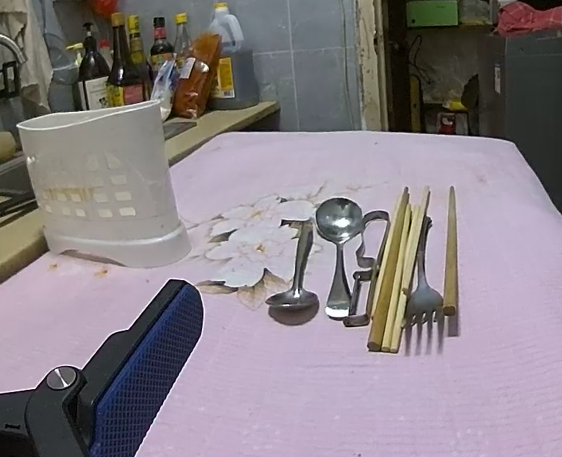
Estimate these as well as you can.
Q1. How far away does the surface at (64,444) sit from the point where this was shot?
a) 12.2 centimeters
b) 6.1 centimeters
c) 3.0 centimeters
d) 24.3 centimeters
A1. b)

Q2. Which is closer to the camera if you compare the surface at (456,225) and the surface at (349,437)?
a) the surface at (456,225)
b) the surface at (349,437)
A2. b)

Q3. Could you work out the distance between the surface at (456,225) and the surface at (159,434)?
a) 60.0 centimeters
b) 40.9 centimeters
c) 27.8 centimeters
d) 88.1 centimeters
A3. c)

